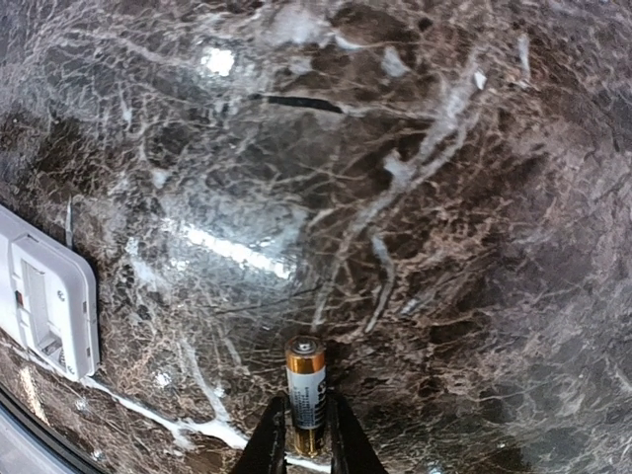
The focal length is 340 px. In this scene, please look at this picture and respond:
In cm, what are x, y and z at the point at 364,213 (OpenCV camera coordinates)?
(1.3, -0.5, 7.6)

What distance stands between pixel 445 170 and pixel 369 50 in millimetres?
31

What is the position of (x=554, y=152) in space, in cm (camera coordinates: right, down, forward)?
(5.7, -1.9, 6.2)

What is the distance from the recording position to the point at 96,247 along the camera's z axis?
98 millimetres

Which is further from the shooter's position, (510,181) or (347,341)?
(347,341)

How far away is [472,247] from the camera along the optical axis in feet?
0.238

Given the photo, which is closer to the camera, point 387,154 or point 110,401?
point 387,154

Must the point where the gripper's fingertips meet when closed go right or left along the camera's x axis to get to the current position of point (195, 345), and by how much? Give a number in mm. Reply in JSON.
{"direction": "left", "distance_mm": 36}

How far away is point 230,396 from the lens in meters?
0.103

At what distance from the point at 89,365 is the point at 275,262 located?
9.2 centimetres

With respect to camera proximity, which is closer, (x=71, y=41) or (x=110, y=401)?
(x=71, y=41)

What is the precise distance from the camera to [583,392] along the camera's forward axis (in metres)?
0.076

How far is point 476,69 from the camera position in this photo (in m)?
0.061

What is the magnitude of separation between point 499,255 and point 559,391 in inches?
2.18

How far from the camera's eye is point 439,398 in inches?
3.40

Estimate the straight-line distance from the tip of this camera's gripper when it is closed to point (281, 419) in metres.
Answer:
0.017

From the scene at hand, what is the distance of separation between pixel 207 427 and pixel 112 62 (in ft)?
0.422

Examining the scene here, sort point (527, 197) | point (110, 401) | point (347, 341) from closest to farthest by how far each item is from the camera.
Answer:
point (527, 197)
point (347, 341)
point (110, 401)

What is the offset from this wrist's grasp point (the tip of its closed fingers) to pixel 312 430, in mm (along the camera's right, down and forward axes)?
(1, -6, -21)

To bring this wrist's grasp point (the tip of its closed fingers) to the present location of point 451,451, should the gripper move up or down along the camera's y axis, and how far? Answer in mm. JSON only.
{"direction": "down", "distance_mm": 21}

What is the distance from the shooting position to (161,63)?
75 millimetres

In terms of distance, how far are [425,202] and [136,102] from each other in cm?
7.9

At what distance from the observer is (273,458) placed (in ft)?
0.204

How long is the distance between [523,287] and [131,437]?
17.4cm

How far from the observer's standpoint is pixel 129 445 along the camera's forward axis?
135mm

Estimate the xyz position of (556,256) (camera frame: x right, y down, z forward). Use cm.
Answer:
(6.2, 0.5, 6.8)

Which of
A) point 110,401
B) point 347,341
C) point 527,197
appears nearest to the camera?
point 527,197
